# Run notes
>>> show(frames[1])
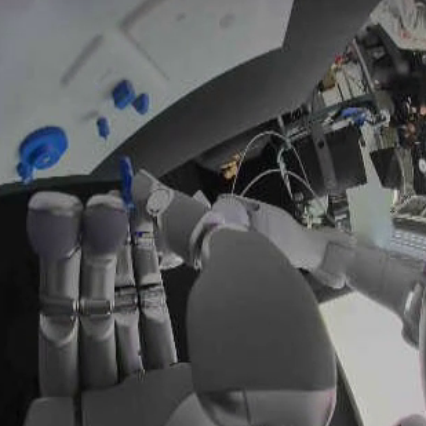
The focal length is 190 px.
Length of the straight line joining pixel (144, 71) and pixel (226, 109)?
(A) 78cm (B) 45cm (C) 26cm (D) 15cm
(C)
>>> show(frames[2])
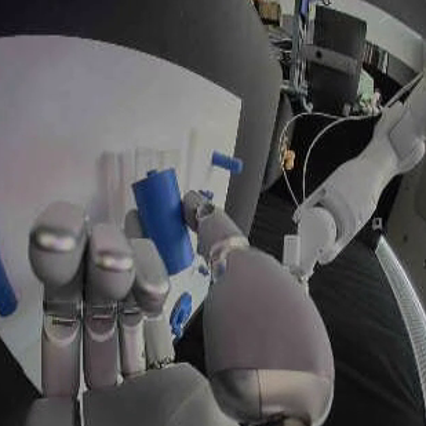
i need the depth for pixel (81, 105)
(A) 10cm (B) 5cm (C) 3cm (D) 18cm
(A)
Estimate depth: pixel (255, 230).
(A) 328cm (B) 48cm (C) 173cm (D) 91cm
(C)
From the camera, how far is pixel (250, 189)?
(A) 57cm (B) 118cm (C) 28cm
(A)
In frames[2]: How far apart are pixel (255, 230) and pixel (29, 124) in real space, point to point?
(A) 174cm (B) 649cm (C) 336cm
(A)
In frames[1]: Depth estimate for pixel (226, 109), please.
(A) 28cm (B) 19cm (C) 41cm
(C)
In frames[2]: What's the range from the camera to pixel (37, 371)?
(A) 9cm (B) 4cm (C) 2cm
(A)
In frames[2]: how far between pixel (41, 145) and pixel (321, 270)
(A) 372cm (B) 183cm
(B)
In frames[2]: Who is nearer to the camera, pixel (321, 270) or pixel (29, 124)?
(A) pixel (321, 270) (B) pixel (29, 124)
(B)
